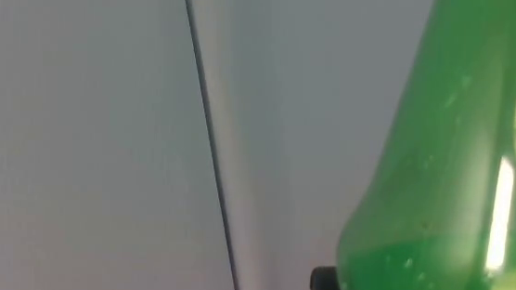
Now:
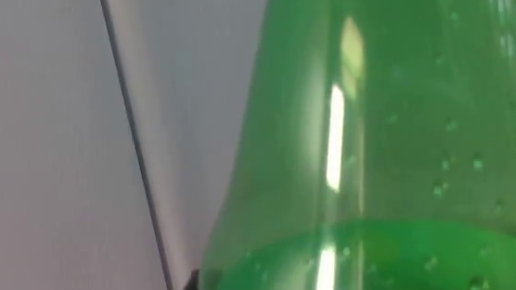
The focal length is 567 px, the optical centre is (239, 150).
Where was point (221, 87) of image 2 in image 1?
[306, 176]
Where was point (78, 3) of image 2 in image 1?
[185, 107]
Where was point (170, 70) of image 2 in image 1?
[261, 162]
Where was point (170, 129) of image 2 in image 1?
[258, 215]
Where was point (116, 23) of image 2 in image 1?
[217, 123]
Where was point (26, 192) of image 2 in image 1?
[130, 273]
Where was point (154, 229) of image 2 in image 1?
out of view
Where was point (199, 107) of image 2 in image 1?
[285, 194]
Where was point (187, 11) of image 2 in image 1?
[279, 110]
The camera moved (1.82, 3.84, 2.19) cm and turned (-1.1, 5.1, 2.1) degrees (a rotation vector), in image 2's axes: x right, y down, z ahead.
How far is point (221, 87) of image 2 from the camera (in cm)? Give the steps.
Same point in image 1: (306, 176)
Lens distortion: small
Corrected for the turn = (306, 176) rotated by (1.1, -5.1, -2.1) degrees = (256, 163)
Shift in y = 163 - 87 = 76 px
Pixels from centre = 163 - 150 = 13 px
Depth = (focal length * move down - pixels from centre * move ahead) / shift = (567 * 3.84 - 13 * 2.19) / 76 = (2177.28 - 28.47) / 76 = 2148.81 / 76 = 28.3 cm
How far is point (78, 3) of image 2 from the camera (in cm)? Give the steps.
Same point in image 1: (185, 107)
Lens distortion: small
Corrected for the turn = (185, 107) rotated by (1.1, -5.1, -2.1) degrees = (132, 98)
Shift in y = 98 - 3 = 95 px
Pixels from centre = 98 - 150 = -52 px
Depth = (focal length * move down - pixels from centre * move ahead) / shift = (567 * 3.84 - (-52) * 2.19) / 95 = (2177.28 - (-113.88)) / 95 = 2291.16 / 95 = 24.1 cm
